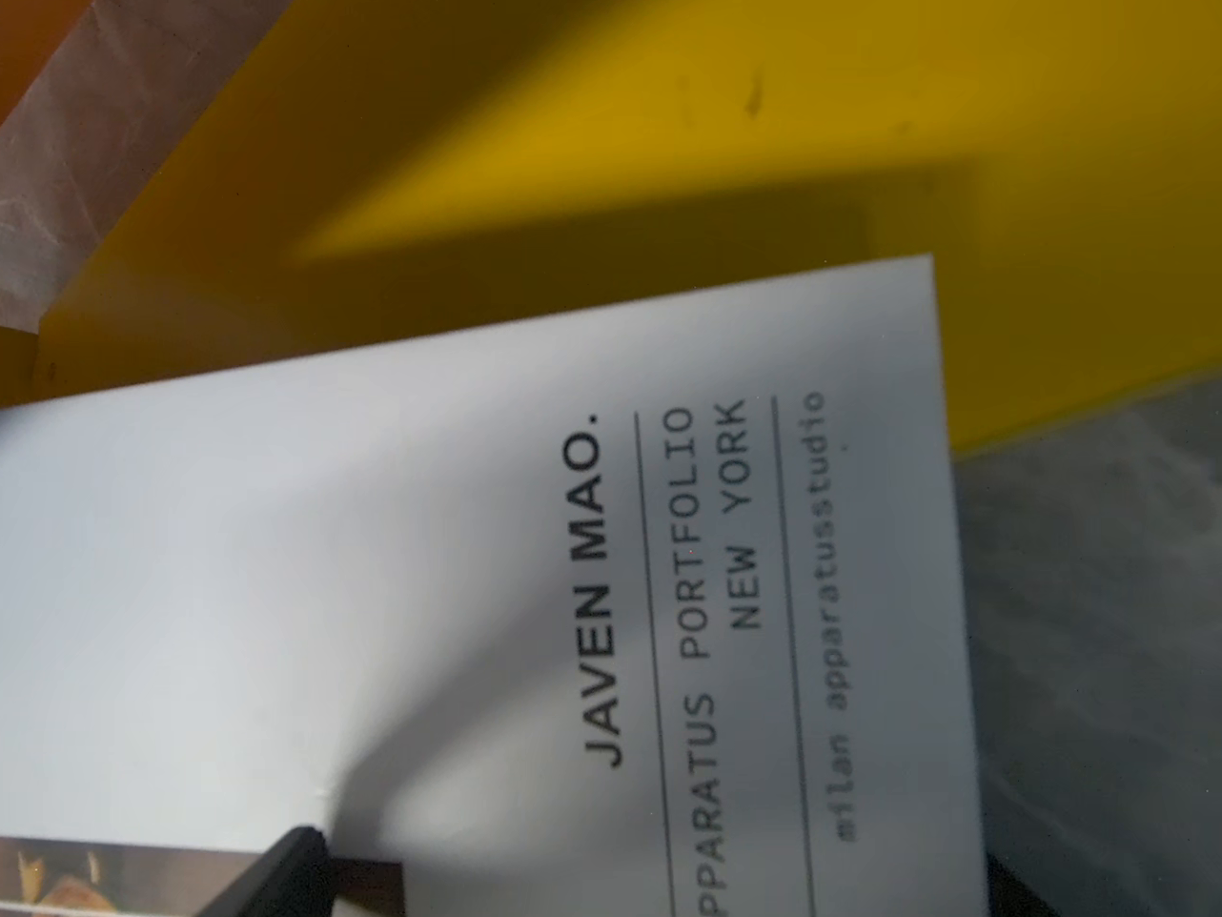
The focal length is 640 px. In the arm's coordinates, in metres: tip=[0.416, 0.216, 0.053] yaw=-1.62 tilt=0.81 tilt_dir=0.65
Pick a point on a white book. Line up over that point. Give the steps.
White book: pixel (519, 599)
Where the gripper would land: (614, 859)
Error right in the picture: about -0.004 m
Error up in the picture: about 0.036 m
Picture right, in the arm's axes = (cos(yaw), sin(yaw)) = (cos(-1.62), sin(-1.62)) = (-0.049, -0.999)
Picture up, in the arm's axes = (-sin(yaw), cos(yaw)) = (0.999, -0.049)
Move = error right * picture right + error up * picture up = -0.004 * (-0.049, -0.999) + 0.036 * (0.999, -0.049) = (0.036, 0.002) m
Goal = tip + move = (0.416, 0.216) + (0.036, 0.002) = (0.452, 0.218) m
Length of the move = sqrt(0.036^2 + 0.002^2) = 0.036 m
Lined up before moving (within 0.02 m)? 0.036 >= 0.02, so no
